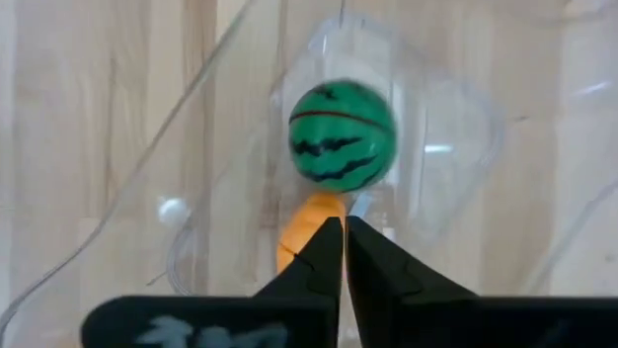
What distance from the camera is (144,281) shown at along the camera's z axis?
0.218 m

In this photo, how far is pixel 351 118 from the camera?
0.496ft

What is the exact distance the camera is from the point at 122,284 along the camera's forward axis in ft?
0.716

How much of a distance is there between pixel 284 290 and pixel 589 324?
0.044 metres

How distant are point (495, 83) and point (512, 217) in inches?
3.55

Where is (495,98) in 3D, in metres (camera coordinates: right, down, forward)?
(0.124, -0.050, 0.212)

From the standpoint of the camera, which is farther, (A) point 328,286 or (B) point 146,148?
(B) point 146,148

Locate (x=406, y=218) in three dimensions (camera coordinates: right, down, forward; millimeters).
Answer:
(65, 30, 214)

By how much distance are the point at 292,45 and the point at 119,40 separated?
117mm

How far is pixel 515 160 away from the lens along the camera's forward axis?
0.213 metres

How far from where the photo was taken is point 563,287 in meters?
0.214

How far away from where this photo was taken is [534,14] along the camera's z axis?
0.689 ft

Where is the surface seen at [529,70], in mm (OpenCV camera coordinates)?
(147, -69, 211)

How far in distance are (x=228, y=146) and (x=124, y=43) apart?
3.90 inches

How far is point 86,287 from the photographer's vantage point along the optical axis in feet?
0.717

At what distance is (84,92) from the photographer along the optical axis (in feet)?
0.707

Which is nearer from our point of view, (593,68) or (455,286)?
(455,286)

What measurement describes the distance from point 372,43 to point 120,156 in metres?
0.186

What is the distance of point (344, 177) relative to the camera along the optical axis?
0.158 meters

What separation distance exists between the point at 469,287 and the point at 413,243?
4.9 centimetres
